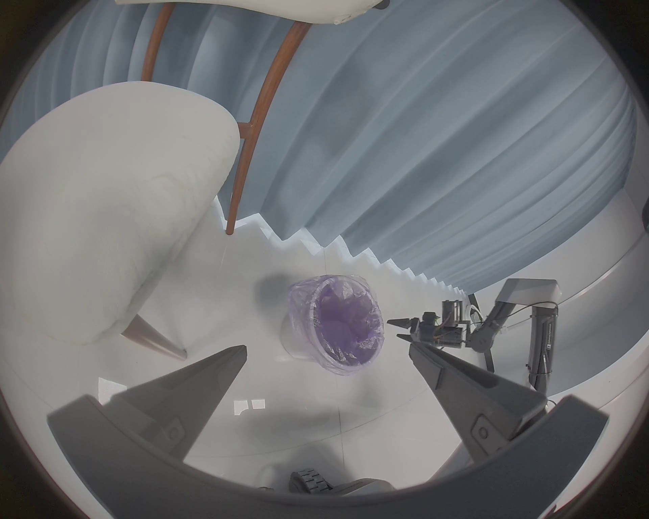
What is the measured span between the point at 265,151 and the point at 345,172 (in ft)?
0.839

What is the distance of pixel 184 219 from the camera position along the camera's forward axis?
112 mm

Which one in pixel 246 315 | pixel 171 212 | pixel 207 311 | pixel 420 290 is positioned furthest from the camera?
pixel 420 290

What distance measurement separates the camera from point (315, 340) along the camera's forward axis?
1.081 ft

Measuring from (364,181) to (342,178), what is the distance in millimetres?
78

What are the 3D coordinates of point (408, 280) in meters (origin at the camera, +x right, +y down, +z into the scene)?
(0.576, 0.142, 1.118)

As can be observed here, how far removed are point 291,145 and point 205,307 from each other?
531 mm

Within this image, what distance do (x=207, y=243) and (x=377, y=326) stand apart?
579 millimetres

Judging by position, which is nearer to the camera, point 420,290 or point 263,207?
point 263,207

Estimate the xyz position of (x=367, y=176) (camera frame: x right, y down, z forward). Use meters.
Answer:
(0.134, -0.259, 0.507)

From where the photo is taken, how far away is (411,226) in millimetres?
767

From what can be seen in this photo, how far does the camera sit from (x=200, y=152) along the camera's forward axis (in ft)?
0.435

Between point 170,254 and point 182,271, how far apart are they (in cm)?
45.3

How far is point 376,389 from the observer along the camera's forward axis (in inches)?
23.46

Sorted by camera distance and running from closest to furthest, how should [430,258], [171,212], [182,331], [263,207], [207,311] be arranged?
[171,212] < [182,331] < [207,311] < [263,207] < [430,258]

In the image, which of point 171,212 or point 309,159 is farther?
point 309,159

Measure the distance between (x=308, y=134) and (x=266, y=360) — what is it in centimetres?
64.9

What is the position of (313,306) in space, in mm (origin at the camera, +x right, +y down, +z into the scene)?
(-24, 100, 359)

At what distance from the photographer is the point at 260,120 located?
273mm

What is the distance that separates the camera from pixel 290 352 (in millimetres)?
508

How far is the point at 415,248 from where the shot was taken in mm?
906

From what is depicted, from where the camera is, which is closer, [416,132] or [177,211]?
[177,211]

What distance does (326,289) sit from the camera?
40.9 cm
